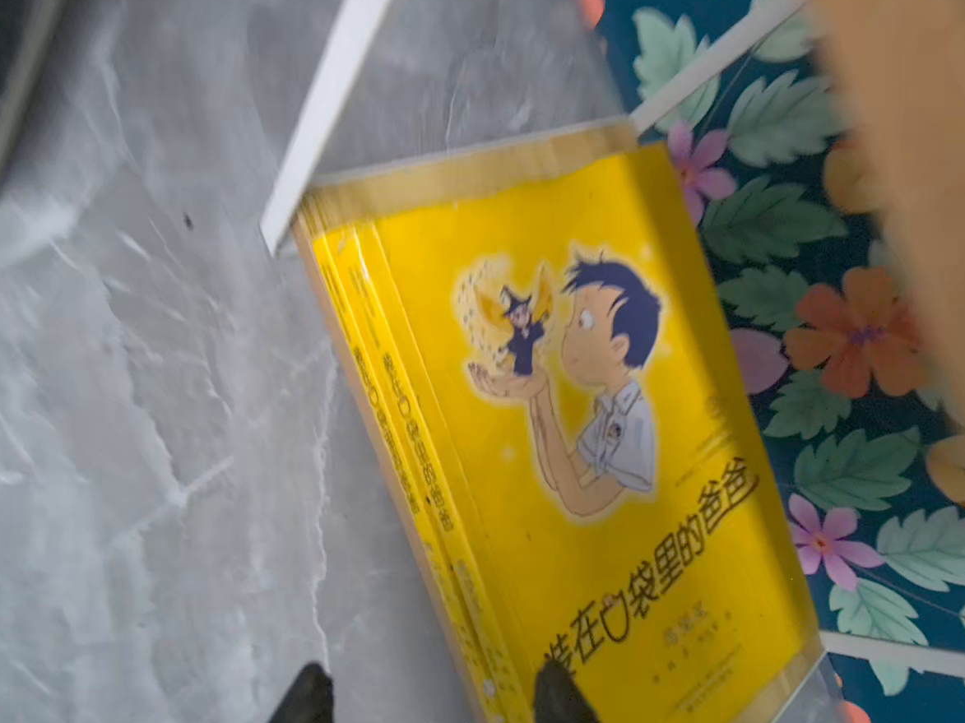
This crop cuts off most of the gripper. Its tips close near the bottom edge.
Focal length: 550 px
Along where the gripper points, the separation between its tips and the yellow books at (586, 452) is 0.11 metres.
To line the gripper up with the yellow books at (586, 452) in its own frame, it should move 0.06 metres to the right and 0.03 metres down.
